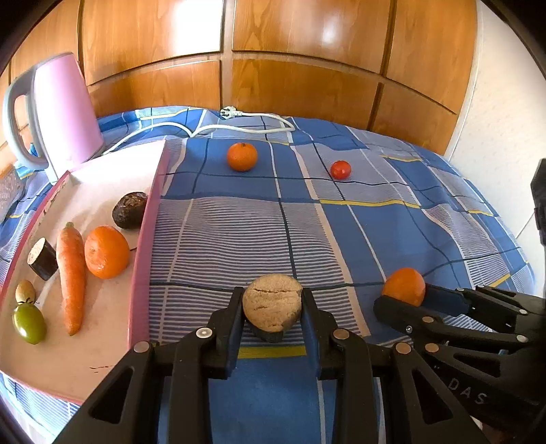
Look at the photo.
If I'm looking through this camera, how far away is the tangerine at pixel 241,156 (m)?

Roughly 0.239 m.

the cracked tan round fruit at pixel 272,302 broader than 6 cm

No.

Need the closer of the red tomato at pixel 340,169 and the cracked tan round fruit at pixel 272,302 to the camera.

The cracked tan round fruit, by the look of it.

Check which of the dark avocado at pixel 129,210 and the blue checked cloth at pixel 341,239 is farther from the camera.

The blue checked cloth is further away.

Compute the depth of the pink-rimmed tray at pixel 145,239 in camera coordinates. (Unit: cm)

Depth: 13.3 cm.

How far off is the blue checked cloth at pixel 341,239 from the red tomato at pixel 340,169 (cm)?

The distance is about 11.7 cm.

